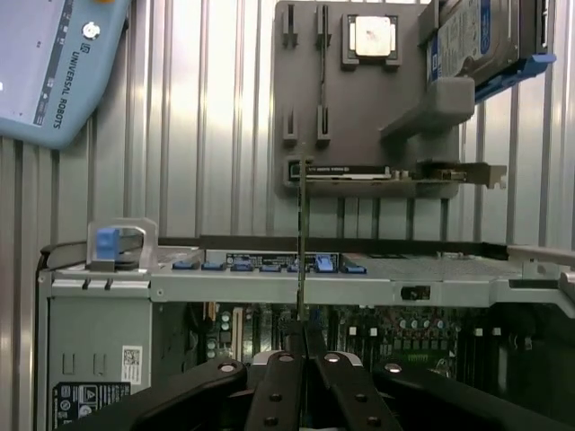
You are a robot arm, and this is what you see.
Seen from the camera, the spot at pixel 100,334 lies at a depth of 0.229 metres.
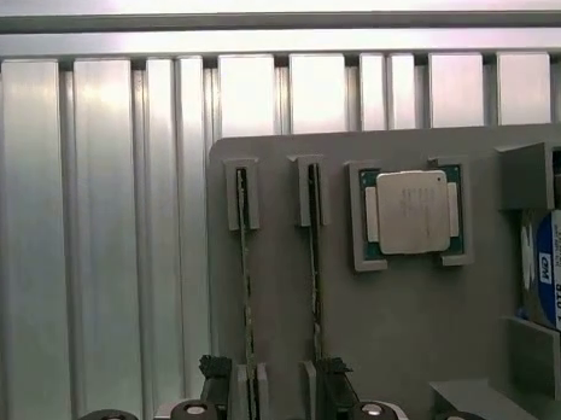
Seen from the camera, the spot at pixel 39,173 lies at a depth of 0.255 metres.
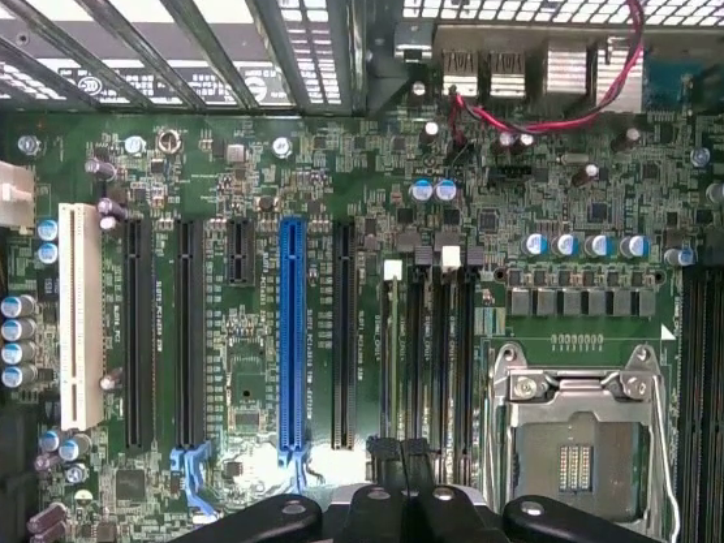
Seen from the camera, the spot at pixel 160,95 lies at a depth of 0.195 metres.
